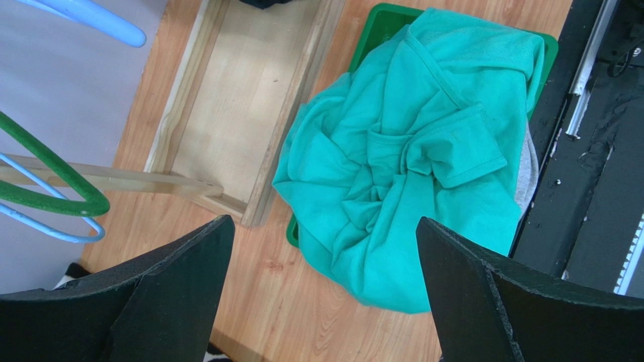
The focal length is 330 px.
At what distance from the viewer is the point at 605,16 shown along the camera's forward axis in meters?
0.432

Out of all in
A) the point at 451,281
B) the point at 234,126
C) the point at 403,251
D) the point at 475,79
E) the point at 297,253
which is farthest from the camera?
the point at 234,126

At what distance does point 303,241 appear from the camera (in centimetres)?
38.9

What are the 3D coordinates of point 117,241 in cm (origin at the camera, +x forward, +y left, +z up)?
(65.3, 42.1, -11.5)

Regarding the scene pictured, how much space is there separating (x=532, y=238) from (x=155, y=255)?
47.8 centimetres

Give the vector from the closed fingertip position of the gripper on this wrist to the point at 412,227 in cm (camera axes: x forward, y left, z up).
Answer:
(15.5, -8.1, -2.1)

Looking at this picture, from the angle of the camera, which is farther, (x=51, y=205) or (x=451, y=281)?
(x=51, y=205)

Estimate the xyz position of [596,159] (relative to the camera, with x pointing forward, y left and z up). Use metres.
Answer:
(0.420, -0.351, 0.032)

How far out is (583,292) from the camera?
0.228 feet

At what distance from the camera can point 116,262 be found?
2.133 feet

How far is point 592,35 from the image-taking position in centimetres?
43.9

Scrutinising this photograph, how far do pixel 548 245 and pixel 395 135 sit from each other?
0.271 m

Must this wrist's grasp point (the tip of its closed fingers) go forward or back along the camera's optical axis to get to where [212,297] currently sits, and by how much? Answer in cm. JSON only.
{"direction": "back", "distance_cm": 2.7}

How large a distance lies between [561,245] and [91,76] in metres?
0.799

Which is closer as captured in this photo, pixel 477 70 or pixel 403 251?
pixel 403 251

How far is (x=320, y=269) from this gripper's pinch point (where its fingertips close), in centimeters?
25.3

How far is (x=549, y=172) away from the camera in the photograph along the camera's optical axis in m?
0.439

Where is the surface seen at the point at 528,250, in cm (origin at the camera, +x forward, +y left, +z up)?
(43.9, -27.3, -9.0)

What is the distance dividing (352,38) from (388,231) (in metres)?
0.362

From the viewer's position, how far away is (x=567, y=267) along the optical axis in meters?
0.419

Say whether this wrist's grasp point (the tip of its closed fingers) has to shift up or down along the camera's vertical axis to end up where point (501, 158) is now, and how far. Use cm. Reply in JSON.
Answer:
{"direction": "up", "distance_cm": 4.3}

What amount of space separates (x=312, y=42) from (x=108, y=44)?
0.387 metres

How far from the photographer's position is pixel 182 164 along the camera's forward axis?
0.613m

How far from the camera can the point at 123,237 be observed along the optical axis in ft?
2.135

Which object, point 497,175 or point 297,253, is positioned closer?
point 497,175

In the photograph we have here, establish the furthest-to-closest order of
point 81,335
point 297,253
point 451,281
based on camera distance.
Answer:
1. point 297,253
2. point 451,281
3. point 81,335

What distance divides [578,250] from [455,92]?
271mm
